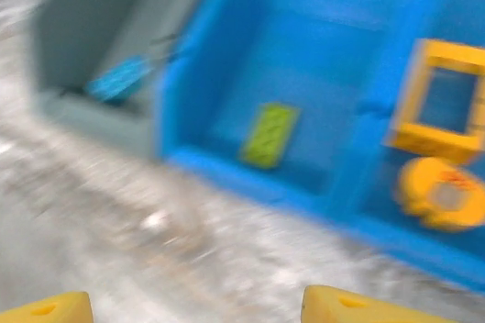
Within the frame, could more equal-width items be lined up side by side to the left of the blue bin @ (329, 50) than to its right?

Yes

Suppose a camera move to centre the blue bin @ (329, 50) is too small. Which side of centre will the blue bin @ (329, 50) still be on, right or left?

Right

